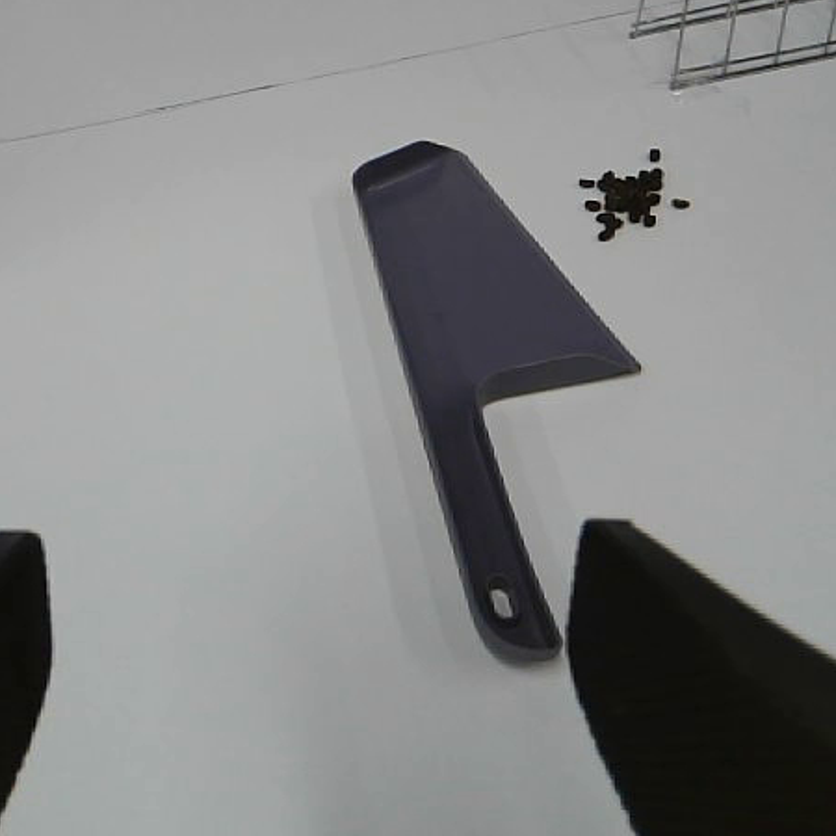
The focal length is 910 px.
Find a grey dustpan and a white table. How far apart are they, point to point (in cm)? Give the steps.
Grey dustpan: at (487, 300), depth: about 48.4 cm
White table: at (121, 370), depth: about 48.9 cm
Gap in the image plane: about 19.8 cm
Depth gap = 48.9 - 48.4 = 0.5 cm
Total distance = sqrt(gap in the image plane^2 + depth gap^2) = sqrt(19.8^2 + 0.5^2) = 19.8 cm
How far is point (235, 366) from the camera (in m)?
0.480
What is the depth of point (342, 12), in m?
0.702
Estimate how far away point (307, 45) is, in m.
0.676
